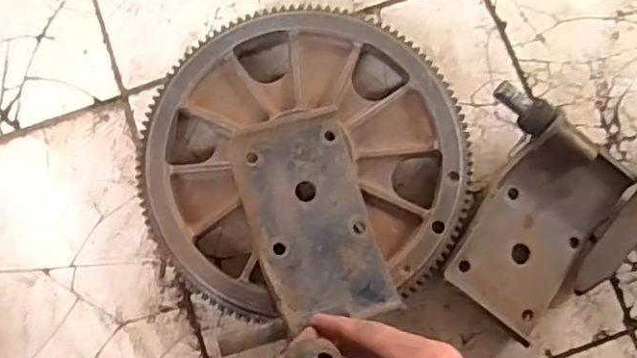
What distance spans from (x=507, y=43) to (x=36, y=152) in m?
0.52

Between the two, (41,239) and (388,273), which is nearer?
(388,273)

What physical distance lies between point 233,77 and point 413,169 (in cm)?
20.6

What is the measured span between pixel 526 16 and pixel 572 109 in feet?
0.36

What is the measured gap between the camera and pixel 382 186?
61.4 cm

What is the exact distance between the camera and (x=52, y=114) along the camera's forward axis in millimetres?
668

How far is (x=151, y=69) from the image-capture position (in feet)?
2.22

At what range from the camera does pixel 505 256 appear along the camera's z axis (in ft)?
2.00

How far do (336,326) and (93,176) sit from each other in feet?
1.26

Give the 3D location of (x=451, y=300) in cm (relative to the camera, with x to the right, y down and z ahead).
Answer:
(13.1, 12.1, 61.7)

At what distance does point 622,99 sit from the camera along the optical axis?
0.66 m

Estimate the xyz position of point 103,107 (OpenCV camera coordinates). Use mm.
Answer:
(-233, -77, 669)

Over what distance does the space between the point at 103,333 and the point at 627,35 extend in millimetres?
626

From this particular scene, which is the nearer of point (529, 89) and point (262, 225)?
point (262, 225)

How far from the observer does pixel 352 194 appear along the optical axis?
1.933ft

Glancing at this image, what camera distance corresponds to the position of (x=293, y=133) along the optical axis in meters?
0.58

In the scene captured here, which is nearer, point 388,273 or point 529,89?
point 388,273

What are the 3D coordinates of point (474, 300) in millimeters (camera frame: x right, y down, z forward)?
(149, 117, 597)

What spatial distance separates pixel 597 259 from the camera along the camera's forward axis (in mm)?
620

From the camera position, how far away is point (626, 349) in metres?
0.62

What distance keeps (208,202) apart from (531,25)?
15.35 inches
